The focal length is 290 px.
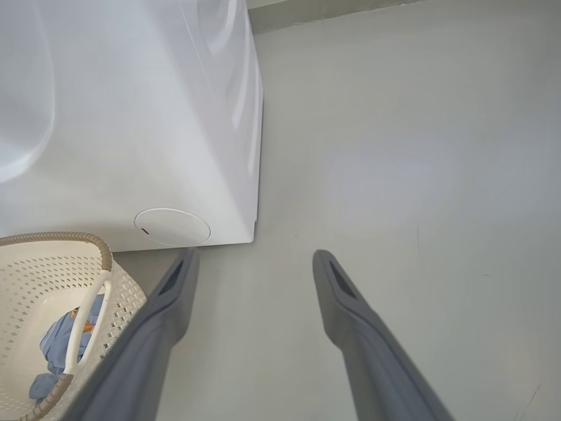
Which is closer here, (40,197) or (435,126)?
(40,197)

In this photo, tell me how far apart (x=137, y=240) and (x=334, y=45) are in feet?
2.153

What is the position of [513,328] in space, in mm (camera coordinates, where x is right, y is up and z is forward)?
(254, -129, 333)

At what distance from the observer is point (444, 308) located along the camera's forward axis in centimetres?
35.5

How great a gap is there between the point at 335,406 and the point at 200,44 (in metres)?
0.393

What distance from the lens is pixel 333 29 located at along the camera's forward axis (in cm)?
77.3

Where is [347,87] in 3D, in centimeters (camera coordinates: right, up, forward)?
(14.2, 26.1, 62.5)

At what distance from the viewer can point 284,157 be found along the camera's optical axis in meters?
0.540

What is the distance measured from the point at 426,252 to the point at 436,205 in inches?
3.13

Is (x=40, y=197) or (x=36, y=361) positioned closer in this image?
(x=40, y=197)

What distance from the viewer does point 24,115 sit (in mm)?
245

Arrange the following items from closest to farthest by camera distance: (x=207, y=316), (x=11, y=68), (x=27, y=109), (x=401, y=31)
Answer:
(x=11, y=68) → (x=27, y=109) → (x=207, y=316) → (x=401, y=31)

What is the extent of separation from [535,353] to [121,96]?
473mm

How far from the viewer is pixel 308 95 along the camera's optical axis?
2.076 ft

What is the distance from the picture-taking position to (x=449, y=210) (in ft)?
1.399

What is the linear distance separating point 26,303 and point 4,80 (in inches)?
15.50

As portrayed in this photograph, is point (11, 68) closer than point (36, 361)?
Yes

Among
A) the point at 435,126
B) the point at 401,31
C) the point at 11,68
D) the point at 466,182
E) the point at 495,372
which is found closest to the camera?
the point at 11,68

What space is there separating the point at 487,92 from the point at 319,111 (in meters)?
0.296

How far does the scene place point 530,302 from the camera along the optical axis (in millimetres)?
345

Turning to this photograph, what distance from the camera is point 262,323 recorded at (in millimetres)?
375

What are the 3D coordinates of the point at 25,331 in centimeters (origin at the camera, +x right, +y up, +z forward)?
(-42.4, -20.3, 42.1)

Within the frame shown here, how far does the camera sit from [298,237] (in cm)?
43.9
